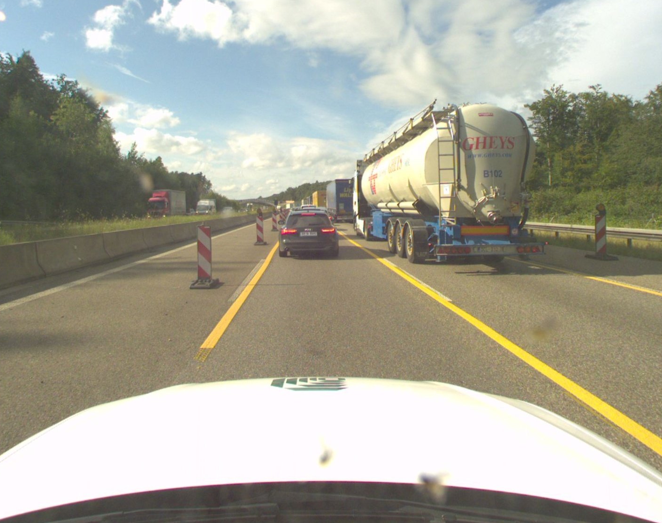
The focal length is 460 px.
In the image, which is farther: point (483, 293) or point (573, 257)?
point (573, 257)

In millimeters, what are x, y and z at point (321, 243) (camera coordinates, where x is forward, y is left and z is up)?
(13399, 322, 554)

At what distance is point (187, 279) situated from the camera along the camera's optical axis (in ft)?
31.9

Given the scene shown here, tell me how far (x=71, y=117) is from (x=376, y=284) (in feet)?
188

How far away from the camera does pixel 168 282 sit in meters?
9.34

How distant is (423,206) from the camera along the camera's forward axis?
11352 mm

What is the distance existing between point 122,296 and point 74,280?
104 inches

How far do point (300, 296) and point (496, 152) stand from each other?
17.2 feet

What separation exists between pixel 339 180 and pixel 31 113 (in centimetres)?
3819

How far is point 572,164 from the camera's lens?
74.9 m

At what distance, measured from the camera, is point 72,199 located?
51.3 m

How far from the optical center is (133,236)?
52.5 feet

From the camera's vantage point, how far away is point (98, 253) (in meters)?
13.2

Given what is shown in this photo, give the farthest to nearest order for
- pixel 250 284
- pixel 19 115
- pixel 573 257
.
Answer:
pixel 19 115 > pixel 573 257 > pixel 250 284

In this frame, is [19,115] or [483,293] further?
[19,115]

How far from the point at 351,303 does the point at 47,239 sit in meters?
8.67

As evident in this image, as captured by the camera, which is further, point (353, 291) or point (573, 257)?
point (573, 257)

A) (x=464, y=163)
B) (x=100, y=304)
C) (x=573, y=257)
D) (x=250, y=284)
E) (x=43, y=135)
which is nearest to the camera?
(x=100, y=304)

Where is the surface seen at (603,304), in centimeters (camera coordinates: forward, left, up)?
(719, -402, -59)

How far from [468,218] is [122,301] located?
817cm

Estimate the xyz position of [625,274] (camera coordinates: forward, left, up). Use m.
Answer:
(9.99, -6.06, -0.22)

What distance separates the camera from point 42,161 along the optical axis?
48806mm

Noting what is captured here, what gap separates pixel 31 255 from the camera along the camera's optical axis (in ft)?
32.7
